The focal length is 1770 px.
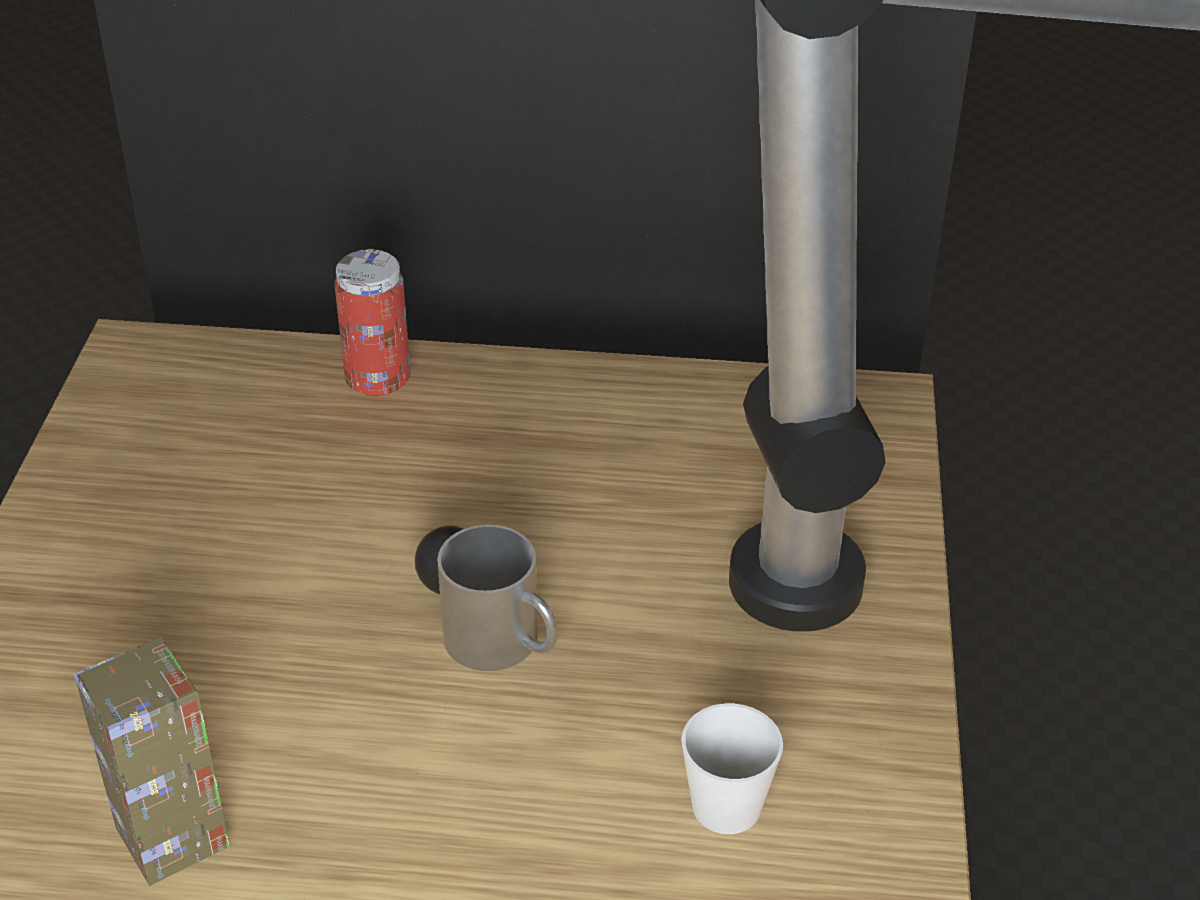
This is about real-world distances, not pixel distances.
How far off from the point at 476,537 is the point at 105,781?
15.51 inches

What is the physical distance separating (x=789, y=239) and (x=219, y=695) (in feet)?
2.154

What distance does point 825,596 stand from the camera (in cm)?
165.2

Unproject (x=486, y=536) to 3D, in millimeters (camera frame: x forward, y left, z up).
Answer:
(1631, 104, -79)

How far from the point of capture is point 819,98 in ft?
4.318

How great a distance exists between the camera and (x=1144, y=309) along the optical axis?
315.1cm

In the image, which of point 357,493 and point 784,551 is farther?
point 357,493

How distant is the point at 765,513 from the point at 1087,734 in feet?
3.209

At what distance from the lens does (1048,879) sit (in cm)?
222.6

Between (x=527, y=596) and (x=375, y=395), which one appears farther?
(x=375, y=395)

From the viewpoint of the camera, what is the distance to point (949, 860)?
1469mm

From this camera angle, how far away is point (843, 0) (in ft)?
4.098

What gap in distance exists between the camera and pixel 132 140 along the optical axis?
6.863 ft

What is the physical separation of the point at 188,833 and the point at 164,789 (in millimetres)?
64

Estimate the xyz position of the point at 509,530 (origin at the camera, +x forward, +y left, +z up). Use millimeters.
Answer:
(1620, 83, -73)

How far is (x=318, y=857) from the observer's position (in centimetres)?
146.6

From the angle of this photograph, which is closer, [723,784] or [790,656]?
[723,784]
